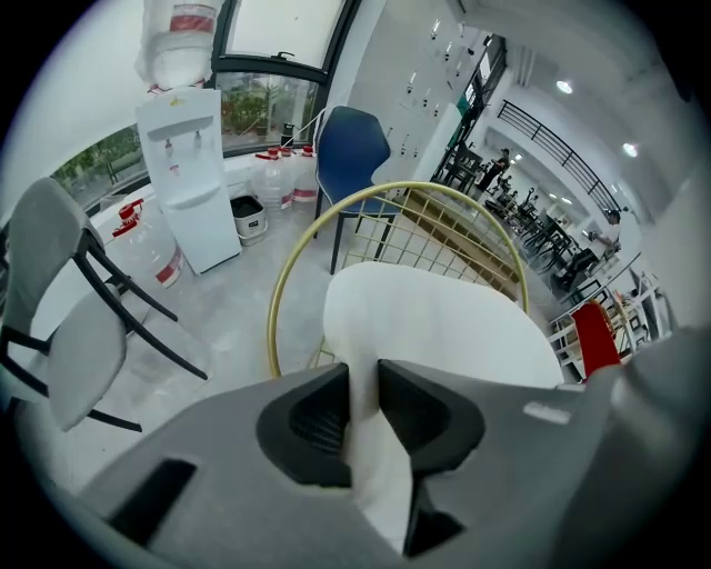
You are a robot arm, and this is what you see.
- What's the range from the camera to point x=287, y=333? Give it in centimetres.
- 72 cm
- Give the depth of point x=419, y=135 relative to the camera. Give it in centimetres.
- 119 cm
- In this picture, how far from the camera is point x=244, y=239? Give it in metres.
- 0.87 m
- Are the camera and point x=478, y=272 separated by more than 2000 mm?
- No
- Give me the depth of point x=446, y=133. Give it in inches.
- 56 in
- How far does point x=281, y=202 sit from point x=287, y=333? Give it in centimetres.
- 81 cm
